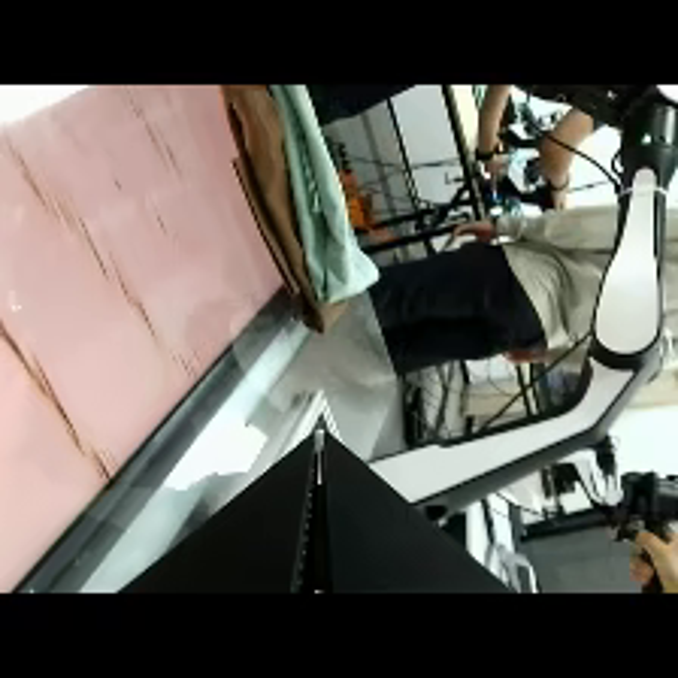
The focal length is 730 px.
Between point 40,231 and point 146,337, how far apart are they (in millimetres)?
134

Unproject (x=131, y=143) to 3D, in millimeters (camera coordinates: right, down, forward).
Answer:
(-161, -181, 634)

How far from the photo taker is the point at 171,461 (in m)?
0.618

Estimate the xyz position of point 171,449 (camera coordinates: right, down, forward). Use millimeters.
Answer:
(-124, 85, 621)

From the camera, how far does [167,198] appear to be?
0.675 metres

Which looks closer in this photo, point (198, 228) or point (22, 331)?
point (22, 331)

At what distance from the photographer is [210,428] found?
0.677 metres

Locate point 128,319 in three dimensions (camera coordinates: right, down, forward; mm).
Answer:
(-153, -26, 595)

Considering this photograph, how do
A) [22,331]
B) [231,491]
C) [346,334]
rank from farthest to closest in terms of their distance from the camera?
[346,334], [231,491], [22,331]

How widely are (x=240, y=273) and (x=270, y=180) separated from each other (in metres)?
0.123

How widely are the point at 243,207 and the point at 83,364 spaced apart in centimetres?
33.8

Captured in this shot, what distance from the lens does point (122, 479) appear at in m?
0.562

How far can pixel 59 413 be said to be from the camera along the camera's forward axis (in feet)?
1.661

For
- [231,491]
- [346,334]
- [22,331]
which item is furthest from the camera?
[346,334]

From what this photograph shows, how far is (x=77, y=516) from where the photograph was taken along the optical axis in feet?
1.667

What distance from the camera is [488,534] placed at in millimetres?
1690

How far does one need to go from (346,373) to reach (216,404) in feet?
1.174

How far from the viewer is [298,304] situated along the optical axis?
88.7 cm

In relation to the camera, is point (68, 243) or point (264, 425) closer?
point (68, 243)

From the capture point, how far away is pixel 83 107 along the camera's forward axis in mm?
580

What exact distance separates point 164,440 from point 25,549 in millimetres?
177

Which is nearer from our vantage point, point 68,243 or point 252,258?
point 68,243

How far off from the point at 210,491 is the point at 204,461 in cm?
2.8
